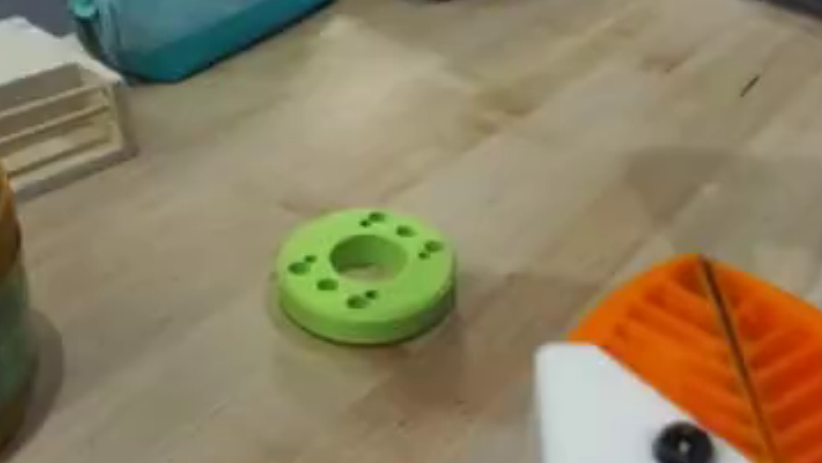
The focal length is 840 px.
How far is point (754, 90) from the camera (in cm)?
66.0
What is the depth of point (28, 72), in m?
0.47
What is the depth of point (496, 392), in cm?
38.3
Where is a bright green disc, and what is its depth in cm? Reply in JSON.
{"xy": [362, 266], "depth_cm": 43.7}
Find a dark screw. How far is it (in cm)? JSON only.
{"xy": [680, 448], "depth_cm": 11.1}
